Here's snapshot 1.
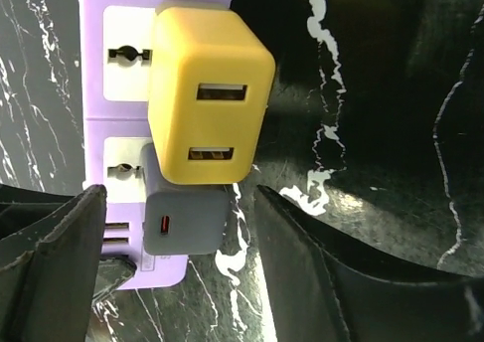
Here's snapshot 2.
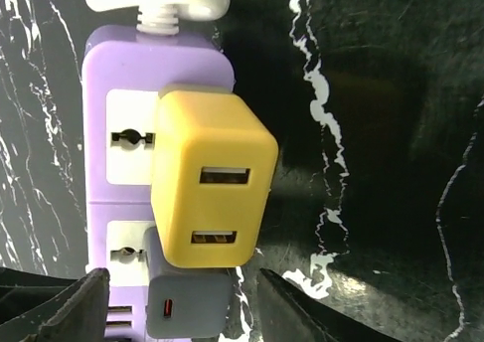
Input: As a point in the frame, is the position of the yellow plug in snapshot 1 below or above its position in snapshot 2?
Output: Above
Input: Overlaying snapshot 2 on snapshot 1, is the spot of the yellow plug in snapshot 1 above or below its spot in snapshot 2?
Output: Above
